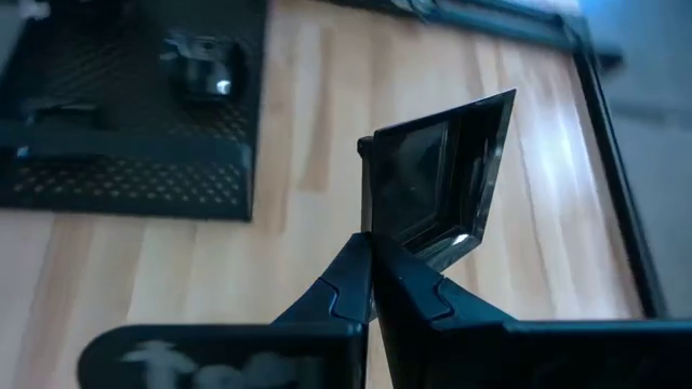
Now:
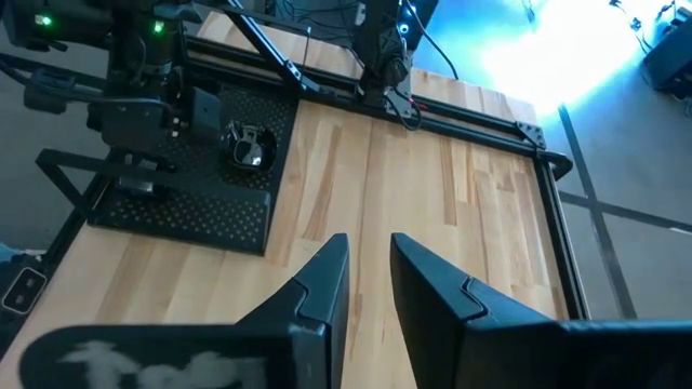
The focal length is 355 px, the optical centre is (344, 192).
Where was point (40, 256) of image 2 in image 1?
out of view
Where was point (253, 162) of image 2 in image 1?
[218, 89]
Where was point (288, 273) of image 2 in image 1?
[288, 241]
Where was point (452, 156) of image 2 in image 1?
[478, 59]
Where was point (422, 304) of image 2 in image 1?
on the gripper
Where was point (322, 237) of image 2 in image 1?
[326, 187]
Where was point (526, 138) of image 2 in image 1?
[566, 26]
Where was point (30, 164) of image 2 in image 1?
out of view
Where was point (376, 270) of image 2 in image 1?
hidden
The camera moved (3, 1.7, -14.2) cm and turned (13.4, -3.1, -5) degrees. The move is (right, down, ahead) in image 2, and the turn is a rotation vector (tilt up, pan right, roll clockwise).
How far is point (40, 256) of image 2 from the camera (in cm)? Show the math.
Match in image 1: out of view, so can't triangulate
Estimated depth ≈ 42.2 cm
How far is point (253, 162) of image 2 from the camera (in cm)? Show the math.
Match in image 1: (218, 89)
Lens distortion: small
With the camera's turn undone = (218, 89) rotated by (-13.4, 3.1, 5) degrees = (249, 167)
Shift in y = 167 − 162 = 5 px, too small to triangulate
Estimated depth ≈ 54.7 cm
